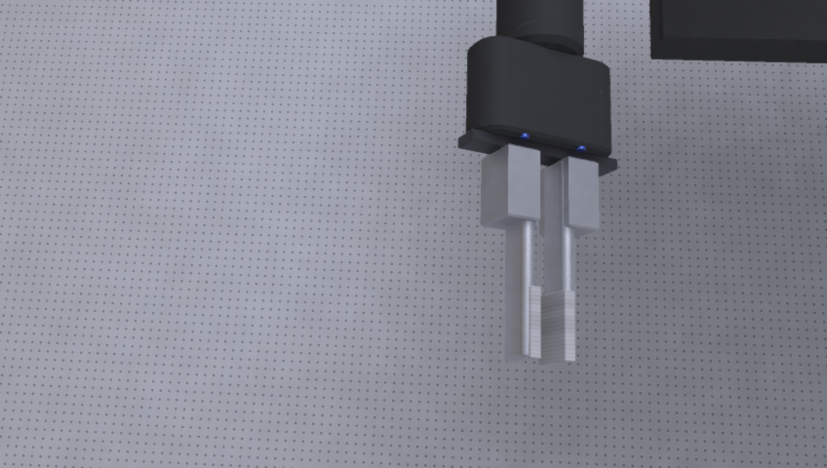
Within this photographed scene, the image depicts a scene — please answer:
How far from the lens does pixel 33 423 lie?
3.718 feet

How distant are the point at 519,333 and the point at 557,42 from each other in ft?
0.488

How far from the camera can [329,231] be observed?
46.57 inches

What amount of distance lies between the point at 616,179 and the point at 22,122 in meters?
0.813

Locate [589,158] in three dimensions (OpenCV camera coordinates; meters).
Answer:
(0.091, -0.039, 0.464)

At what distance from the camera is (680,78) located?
3.999ft

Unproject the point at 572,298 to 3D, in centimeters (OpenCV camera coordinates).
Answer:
(7.7, 3.1, 43.6)

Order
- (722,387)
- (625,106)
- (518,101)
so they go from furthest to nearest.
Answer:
(625,106) > (722,387) > (518,101)

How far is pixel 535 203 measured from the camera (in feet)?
1.432

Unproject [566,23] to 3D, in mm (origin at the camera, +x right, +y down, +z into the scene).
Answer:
(77, -106, 455)

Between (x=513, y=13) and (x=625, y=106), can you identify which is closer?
(x=513, y=13)

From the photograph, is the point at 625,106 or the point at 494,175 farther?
the point at 625,106

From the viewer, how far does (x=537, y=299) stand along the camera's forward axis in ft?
1.401

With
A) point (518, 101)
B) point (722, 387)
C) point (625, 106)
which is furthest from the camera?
point (625, 106)

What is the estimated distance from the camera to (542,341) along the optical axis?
1.464 feet

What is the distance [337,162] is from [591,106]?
0.771 meters

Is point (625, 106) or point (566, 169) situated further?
point (625, 106)

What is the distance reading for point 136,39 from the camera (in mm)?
1267

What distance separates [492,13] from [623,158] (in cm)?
27.5

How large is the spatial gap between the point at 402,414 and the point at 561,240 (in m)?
0.713

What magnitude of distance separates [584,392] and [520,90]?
0.741m

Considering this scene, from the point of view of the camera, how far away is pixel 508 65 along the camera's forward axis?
44.4cm

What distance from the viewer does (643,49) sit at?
123.2cm
